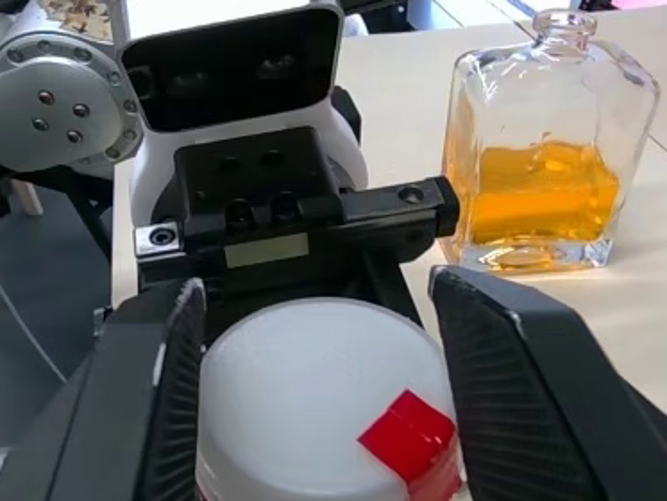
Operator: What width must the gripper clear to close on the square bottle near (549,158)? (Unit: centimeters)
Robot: 9.9 cm
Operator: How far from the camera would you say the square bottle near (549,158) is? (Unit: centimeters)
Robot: 36.2 cm
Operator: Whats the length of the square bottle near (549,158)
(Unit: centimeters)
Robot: 14.2 cm
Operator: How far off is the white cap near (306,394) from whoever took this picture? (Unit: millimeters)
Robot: 97 mm
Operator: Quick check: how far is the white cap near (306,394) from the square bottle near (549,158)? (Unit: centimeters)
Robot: 31.0 cm
